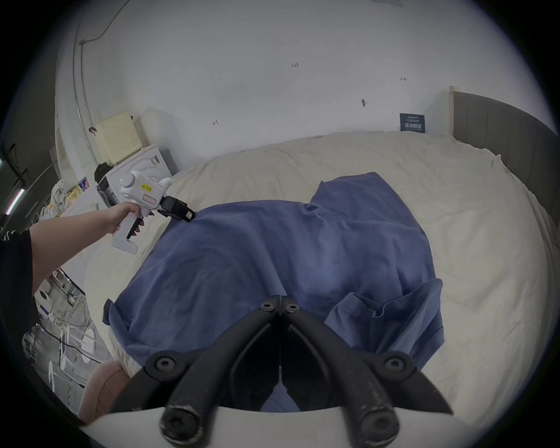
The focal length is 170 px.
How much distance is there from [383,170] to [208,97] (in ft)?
3.85

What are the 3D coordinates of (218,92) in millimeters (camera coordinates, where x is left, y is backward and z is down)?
(412, -828, -879)

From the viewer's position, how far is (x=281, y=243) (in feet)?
0.83

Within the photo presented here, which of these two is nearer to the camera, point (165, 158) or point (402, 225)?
point (402, 225)

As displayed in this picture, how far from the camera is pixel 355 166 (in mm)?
418

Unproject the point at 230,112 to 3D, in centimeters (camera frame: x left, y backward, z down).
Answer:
(33.4, -91.9, -75.1)

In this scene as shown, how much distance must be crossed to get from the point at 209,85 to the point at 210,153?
538 mm

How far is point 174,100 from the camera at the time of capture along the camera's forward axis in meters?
0.89

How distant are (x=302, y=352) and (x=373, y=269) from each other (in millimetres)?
154

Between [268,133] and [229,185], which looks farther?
[268,133]

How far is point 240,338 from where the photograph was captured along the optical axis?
6.1cm

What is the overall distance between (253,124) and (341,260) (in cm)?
105.6

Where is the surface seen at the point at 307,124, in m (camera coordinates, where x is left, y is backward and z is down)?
(-0.166, -0.873, -0.598)

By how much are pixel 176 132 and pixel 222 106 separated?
0.54 metres

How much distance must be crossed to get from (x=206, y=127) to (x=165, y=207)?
983mm

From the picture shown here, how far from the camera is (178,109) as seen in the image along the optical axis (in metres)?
0.94

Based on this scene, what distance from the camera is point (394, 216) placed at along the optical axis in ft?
0.76

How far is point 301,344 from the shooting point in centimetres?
6.5

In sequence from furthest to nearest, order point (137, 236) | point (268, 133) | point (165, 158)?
point (165, 158) → point (268, 133) → point (137, 236)

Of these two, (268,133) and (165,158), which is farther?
(165,158)

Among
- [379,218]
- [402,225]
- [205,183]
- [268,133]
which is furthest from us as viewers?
[268,133]

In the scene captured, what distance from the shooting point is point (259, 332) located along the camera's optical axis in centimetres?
6.9

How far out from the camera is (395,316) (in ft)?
0.41
